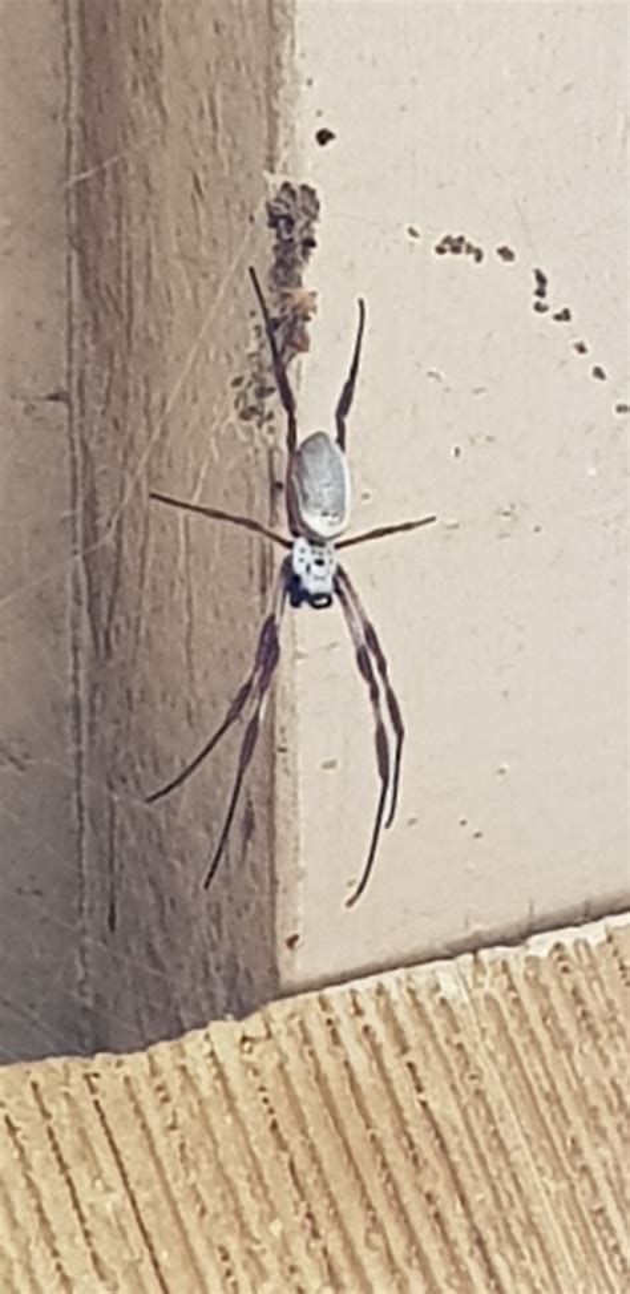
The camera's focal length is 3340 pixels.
The actual distance between point (189, 1067) and the spider @ (313, 586) is close to 6 cm.
The spider @ (313, 586) sits 42 cm from the camera.
Relative to the camera, point (189, 1067) sits at a depth of 42 cm.
The estimated depth of point (604, 1095) from the camera is 45 cm.
Looking through the camera, point (508, 522) is about 44 cm away.
